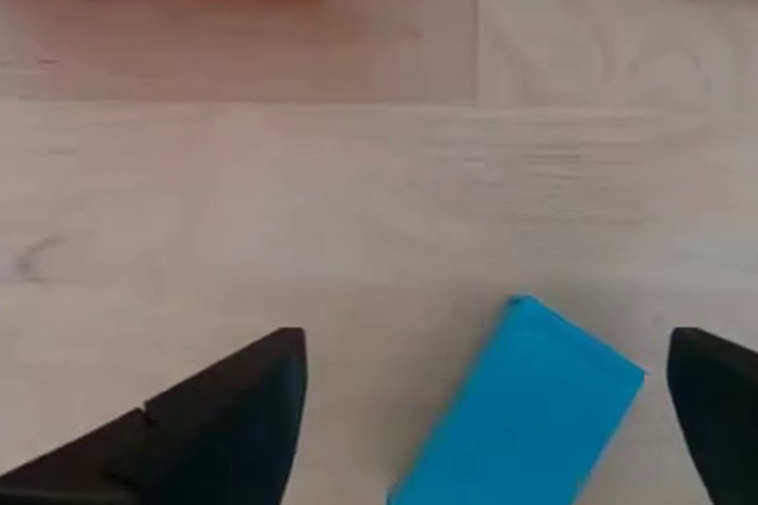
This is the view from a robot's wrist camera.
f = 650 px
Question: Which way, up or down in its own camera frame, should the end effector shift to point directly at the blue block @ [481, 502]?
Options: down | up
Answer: down

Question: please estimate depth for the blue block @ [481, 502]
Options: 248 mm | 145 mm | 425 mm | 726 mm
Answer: 145 mm

